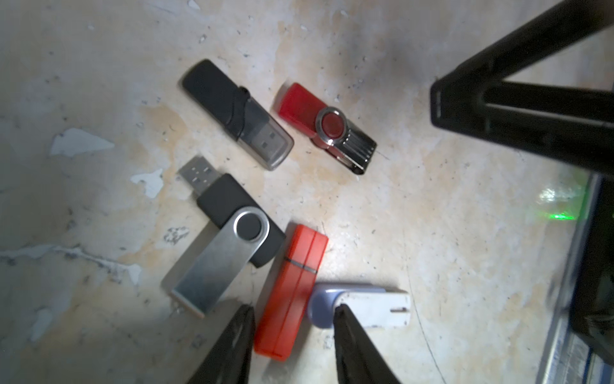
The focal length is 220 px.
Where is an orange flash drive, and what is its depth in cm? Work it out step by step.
Pixel: (292, 292)
Edges: (272, 286), (309, 299)
Size in the image = √((309 − 272)² + (299 − 286)²) = 39 px
True size ≈ 1.6 cm
Depth = focal length × true size ÷ size in the image = 220 × 1.6 ÷ 39 = 9.0 cm
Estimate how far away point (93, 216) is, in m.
0.082
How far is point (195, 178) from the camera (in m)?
0.092
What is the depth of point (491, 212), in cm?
15.1
